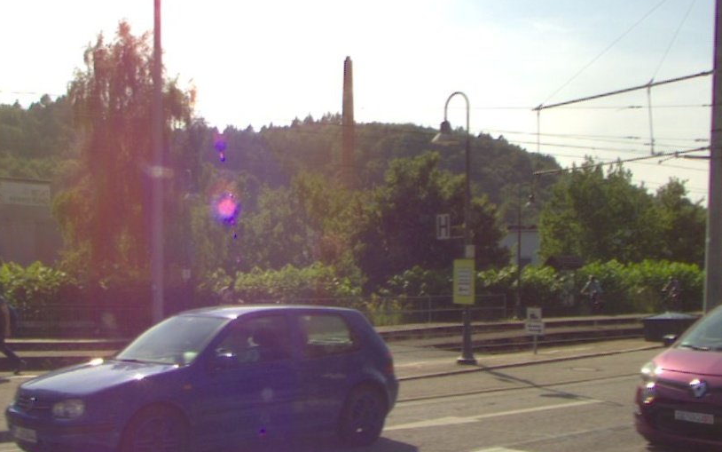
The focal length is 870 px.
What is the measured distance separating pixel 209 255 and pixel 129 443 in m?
32.0

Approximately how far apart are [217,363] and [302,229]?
48083mm

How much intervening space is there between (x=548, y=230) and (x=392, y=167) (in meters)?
30.0

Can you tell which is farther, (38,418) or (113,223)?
(113,223)

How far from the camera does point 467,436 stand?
980 cm

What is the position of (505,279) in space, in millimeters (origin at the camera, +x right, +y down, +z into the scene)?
(6166, 2282, 39359)

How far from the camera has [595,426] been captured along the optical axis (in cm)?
1060

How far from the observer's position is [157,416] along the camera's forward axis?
709 centimetres

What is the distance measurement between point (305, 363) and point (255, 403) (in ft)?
2.35

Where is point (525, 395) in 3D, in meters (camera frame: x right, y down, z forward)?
(2.56, 2.58, 14.05)

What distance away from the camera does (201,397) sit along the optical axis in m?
7.44

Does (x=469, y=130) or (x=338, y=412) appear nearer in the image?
(x=338, y=412)

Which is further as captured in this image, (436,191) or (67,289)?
(436,191)

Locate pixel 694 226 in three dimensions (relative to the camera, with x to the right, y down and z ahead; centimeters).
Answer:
(2445, 21, 6931)

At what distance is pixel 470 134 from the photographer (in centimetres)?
1828

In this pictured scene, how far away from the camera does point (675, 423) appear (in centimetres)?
859

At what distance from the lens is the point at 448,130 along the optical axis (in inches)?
731

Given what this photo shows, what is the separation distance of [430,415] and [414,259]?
2948 centimetres

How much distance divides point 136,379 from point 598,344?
19.9 m

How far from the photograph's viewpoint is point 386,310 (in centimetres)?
3603

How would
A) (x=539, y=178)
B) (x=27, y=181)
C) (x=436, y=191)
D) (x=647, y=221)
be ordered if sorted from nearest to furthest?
(x=539, y=178), (x=436, y=191), (x=27, y=181), (x=647, y=221)

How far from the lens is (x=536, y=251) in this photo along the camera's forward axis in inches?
2644

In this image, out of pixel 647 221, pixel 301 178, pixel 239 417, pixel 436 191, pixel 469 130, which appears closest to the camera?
pixel 239 417
